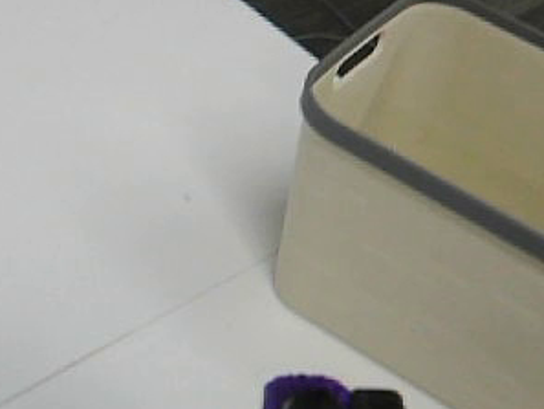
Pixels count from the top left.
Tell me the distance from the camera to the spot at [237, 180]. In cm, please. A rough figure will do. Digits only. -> 85
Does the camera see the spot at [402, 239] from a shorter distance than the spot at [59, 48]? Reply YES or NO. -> YES.
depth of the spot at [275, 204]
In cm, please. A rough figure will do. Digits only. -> 84
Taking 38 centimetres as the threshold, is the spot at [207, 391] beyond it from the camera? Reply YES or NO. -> YES.
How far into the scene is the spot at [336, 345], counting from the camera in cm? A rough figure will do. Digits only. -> 74
